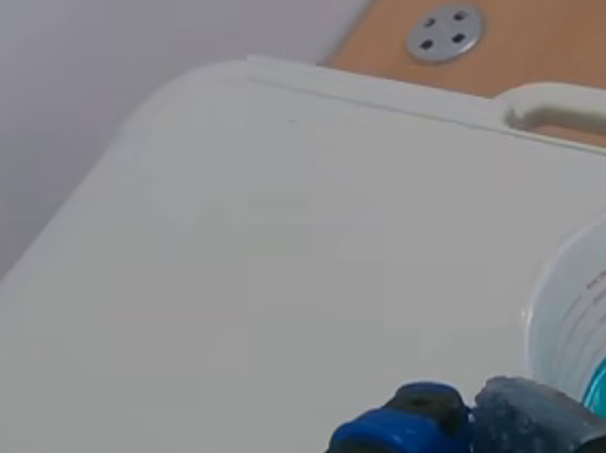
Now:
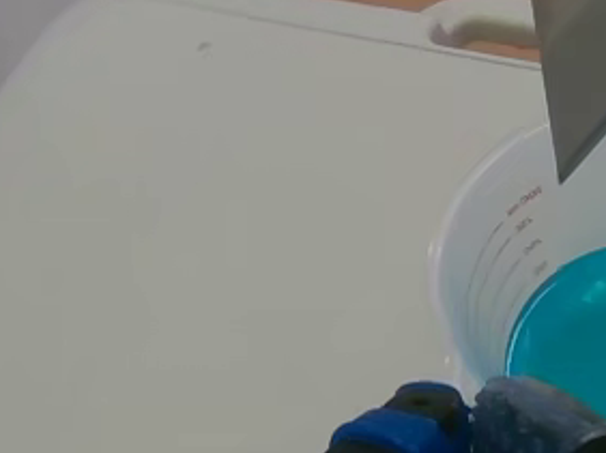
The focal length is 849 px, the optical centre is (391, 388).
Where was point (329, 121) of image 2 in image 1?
[410, 194]
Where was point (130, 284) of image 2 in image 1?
[220, 337]
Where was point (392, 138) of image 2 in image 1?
[468, 212]
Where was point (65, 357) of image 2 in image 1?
[157, 403]
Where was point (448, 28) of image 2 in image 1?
[520, 113]
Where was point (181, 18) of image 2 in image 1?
[271, 96]
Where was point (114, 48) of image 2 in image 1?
[208, 121]
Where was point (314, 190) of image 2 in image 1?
[395, 257]
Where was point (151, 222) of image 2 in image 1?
[241, 281]
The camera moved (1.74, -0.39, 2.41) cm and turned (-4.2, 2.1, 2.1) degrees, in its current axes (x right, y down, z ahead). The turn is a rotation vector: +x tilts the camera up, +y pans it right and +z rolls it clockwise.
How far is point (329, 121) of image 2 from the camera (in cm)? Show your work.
Match in image 1: (410, 194)
Lens distortion: small
Corrected for the turn = (410, 194) rotated by (4.2, -2.1, -2.1) degrees = (371, 127)
Parallax in x = 371 - 329 = 42 px
Pixels from centre = 371 - 391 = -20 px
Depth = (focal length * move right - pixels from centre * move ahead) / parallax = (849 * 1.74 - (-20) * 2.41) / 42 = (1477.26 - (-48.2)) / 42 = 1525.46 / 42 = 36.3 cm
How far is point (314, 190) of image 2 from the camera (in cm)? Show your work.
Match in image 1: (395, 257)
Lens distortion: small
Corrected for the turn = (395, 257) rotated by (4.2, -2.1, -2.1) degrees = (358, 193)
Parallax in x = 358 - 314 = 44 px
Pixels from centre = 358 - 391 = -33 px
Depth = (focal length * move right - pixels from centre * move ahead) / parallax = (849 * 1.74 - (-33) * 2.41) / 44 = (1477.26 - (-79.53)) / 44 = 1556.79 / 44 = 35.4 cm
